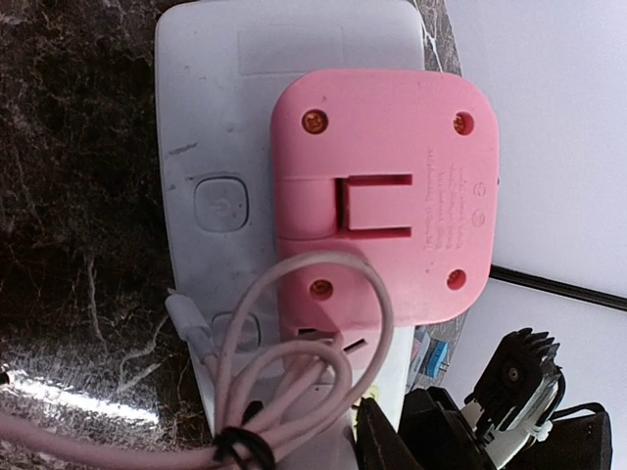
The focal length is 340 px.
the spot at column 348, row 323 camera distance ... 82 millimetres
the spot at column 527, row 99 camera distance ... 401 millimetres
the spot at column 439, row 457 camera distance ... 159 millimetres
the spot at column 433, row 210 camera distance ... 73 millimetres
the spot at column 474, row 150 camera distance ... 69 millimetres
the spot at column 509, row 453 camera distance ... 163 millimetres
